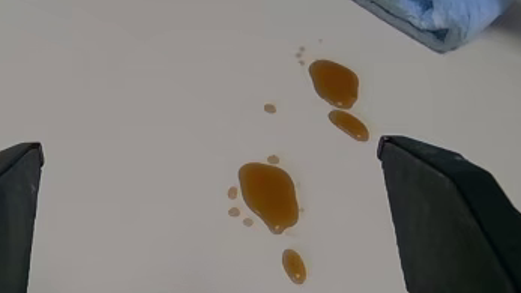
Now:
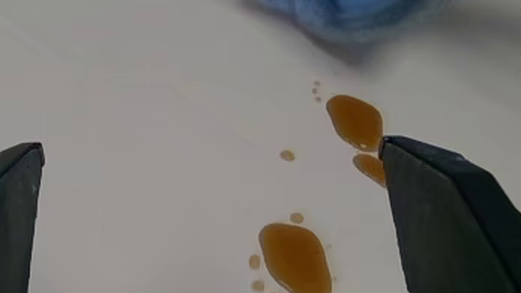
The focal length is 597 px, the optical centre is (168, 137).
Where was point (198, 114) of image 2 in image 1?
[191, 70]
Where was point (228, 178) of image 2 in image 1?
[214, 124]
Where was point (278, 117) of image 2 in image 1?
[263, 76]
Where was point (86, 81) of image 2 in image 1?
[92, 38]
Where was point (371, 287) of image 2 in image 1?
[334, 219]
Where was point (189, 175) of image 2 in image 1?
[180, 120]
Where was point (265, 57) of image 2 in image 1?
[256, 24]
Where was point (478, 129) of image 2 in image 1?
[449, 94]
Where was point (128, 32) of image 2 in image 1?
out of view
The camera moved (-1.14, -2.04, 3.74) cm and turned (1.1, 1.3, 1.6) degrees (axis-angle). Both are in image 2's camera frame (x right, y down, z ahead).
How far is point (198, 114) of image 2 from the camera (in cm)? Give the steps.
Same point in image 1: (191, 70)
Lens distortion: small
With the camera's turn undone = (191, 70) rotated by (-1.1, -1.3, -1.6) degrees = (176, 81)
Disparity in y = 81 - 114 = -33 px
Pixels from centre = 81 - 137 = -56 px
Depth = (focal length · move down - pixels from centre · move ahead) / disparity = (597 · (-2.04) - (-56) · 3.74) / (-33) = (-1217.88 - (-209.44)) / (-33) = -1008.44 / (-33) = 30.6 cm
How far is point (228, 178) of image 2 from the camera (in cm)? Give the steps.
Same point in image 1: (214, 124)
Lens distortion: small
With the camera's turn undone = (214, 124) rotated by (-1.1, -1.3, -1.6) degrees = (200, 134)
Disparity in y = 134 - 178 = -44 px
Pixels from centre = 134 - 137 = -3 px
Depth = (focal length · move down - pixels from centre · move ahead) / disparity = (597 · (-2.04) - (-3) · 3.74) / (-44) = (-1217.88 - (-11.22)) / (-44) = -1206.66 / (-44) = 27.4 cm
